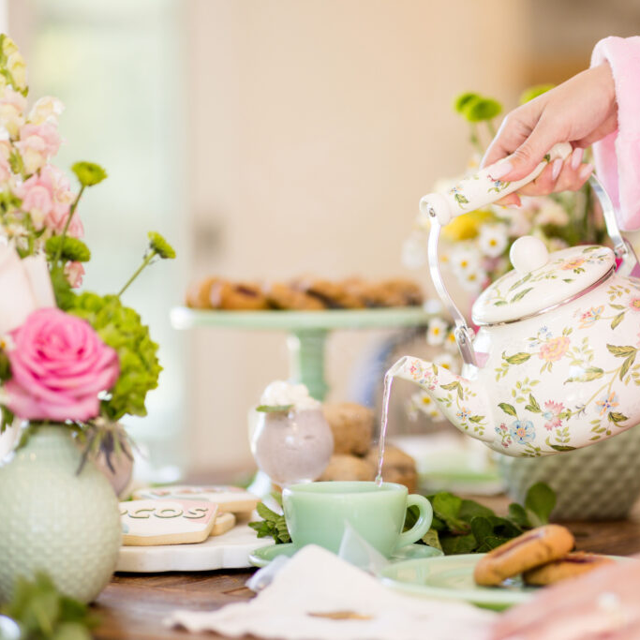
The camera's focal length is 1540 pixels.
(1) Let me know the depth of the spot at pixel x=356, y=451. (in centimetres) Leave out the unit.
Solution: 145.2
(2) Find the real distance, not the image one, between the green cake stand near x=302, y=330 and the mint green dish near x=456, y=581. (in centimetres) Leave out the unit.
Solution: 74.2
(3) how far is the white ceramic platter near x=196, y=553 from the spot at pixel x=356, y=451 in real life
(in centimetres) Leave out the unit.
Solution: 28.8
(4) Compute the depth of the floral tea kettle in camera coordinates. (in centimetres) Leave out the unit.
Solution: 115.8
(5) How much distance separates the camera from the green cake stand near x=302, y=330? (in centimetres) Leave out the unit.
Solution: 180.5
(6) Depth estimate for the pale green vase near x=46, y=519, please. (in centimetres) Leave out the unit.
Solution: 102.4
